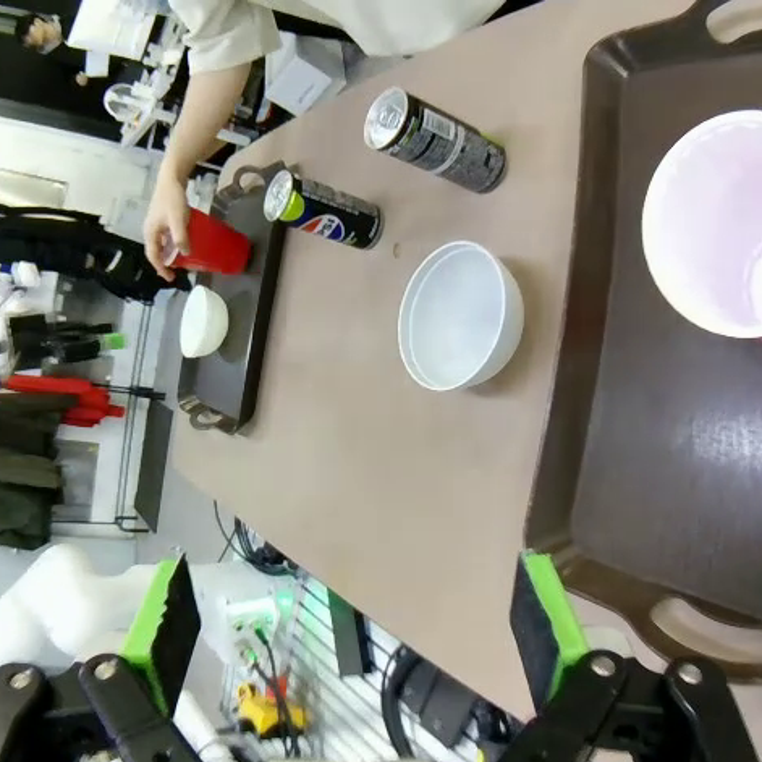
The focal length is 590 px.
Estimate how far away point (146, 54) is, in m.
2.54
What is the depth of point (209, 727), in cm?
101.0
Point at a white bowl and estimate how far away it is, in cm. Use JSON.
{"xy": [461, 311], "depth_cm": 47.0}
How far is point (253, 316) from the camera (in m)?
0.80
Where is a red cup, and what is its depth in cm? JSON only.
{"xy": [220, 249], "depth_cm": 78.2}
